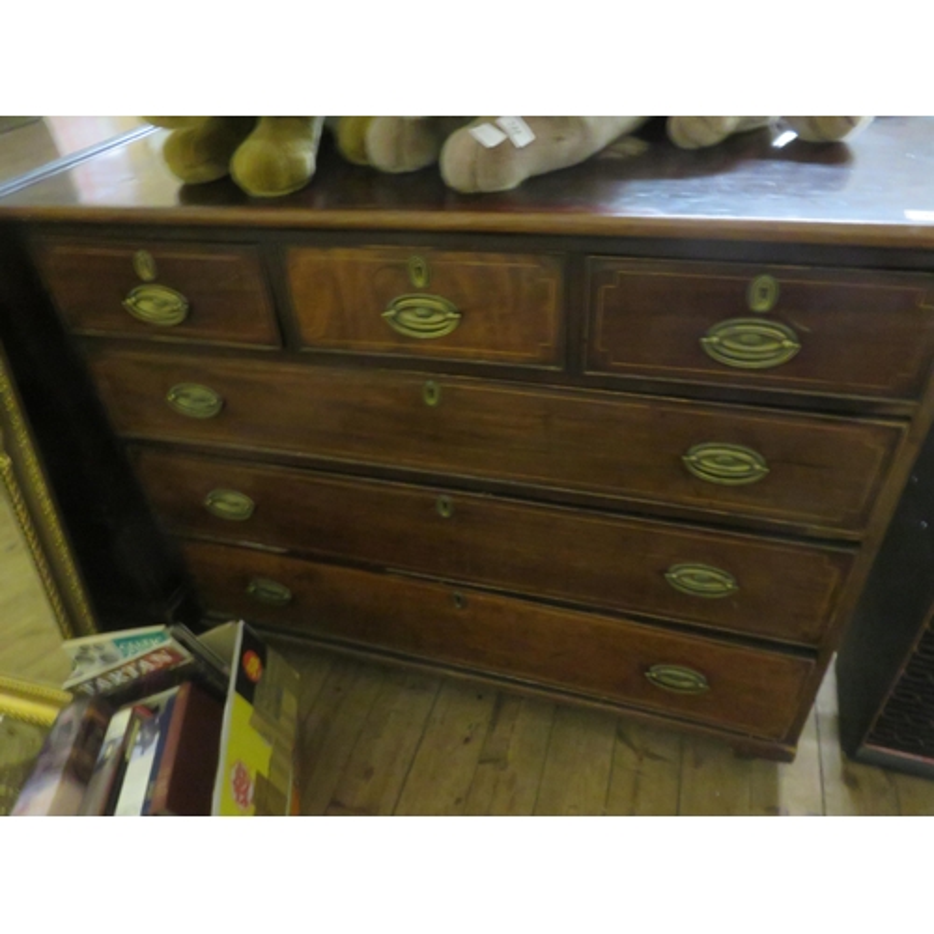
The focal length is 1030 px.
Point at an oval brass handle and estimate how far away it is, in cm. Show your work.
Position in the image: (751, 342)
Opposite edges: (701, 342), (800, 344)
Size in the image = sqrt((800 - 701)^2 + (344 - 342)^2) = 99 px
Physical size: about 9.5 cm
Depth = focal length * physical size / size in the image = 1030 * 9.5 / 99 = 98.8 cm
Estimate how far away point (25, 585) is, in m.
1.356
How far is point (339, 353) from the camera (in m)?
1.135
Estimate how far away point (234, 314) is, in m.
1.142
